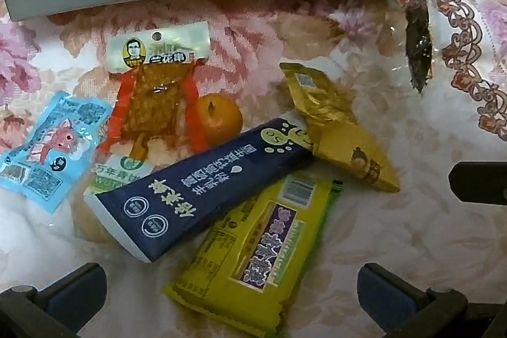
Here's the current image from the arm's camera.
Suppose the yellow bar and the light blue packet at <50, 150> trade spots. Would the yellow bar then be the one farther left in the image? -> Yes.
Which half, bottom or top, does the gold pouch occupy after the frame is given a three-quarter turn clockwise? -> Top.
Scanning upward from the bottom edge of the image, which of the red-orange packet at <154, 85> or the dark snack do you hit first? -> The red-orange packet.
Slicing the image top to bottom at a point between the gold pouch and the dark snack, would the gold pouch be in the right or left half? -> Left.
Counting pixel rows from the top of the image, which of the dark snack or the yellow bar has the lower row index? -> The dark snack.
